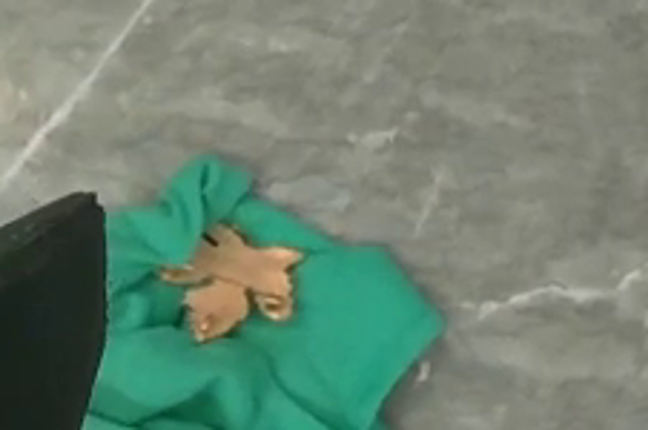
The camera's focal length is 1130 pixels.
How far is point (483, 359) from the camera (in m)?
0.402
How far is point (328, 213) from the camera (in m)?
0.398
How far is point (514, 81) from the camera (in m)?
0.419
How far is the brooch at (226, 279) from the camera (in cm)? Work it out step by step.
Physical size ≈ 3.8 cm
Endpoints: (185, 290), (299, 260)
Apparent size = √((299 - 185)² + (290 - 260)²) = 118 px
Depth = focal length × physical size / apparent size = 1130 × 3.8 / 118 = 36.4 cm
